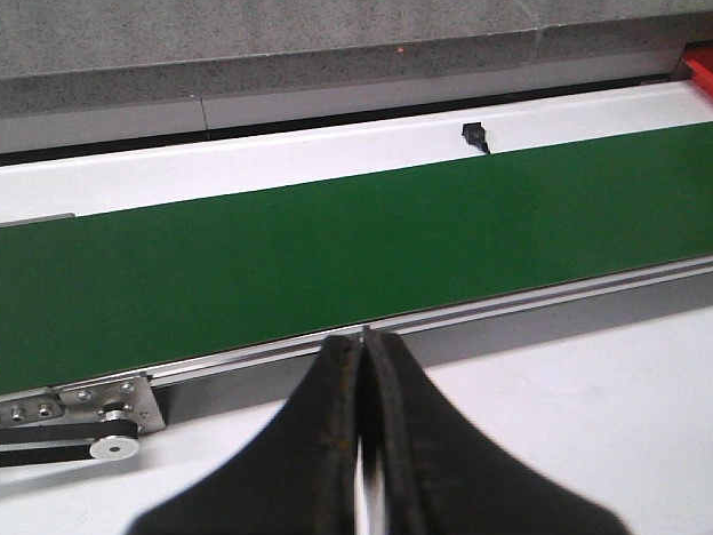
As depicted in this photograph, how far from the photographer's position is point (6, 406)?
32.8 centimetres

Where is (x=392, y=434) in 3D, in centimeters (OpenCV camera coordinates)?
(0.5, 2.3, 7.9)

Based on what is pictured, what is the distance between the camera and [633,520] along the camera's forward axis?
1.167 ft

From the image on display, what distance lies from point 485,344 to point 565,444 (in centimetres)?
9.0

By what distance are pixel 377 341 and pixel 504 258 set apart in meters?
0.312

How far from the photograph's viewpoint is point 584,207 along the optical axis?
1.453 feet

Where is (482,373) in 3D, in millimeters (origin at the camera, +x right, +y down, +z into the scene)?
(95, 79, 425)

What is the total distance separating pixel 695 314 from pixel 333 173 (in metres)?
0.352

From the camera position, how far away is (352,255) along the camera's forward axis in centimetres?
40.6

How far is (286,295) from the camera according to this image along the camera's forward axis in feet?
1.250

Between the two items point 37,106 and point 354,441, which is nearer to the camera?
point 354,441

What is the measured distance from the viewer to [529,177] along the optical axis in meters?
0.467

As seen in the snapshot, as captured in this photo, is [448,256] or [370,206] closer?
[448,256]

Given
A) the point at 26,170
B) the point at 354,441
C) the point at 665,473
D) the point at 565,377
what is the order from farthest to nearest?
the point at 26,170, the point at 565,377, the point at 665,473, the point at 354,441

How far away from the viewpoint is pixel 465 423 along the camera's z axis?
8.1 centimetres

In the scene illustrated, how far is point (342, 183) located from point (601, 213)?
20.6 cm

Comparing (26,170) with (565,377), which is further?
(26,170)

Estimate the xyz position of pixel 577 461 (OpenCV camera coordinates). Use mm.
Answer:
(147, 128, 380)

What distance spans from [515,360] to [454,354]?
4.7 cm

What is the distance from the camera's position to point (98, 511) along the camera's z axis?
0.356 metres

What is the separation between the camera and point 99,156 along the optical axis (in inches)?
23.38

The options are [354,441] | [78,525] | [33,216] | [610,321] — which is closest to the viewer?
[354,441]

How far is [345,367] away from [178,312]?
0.292 metres
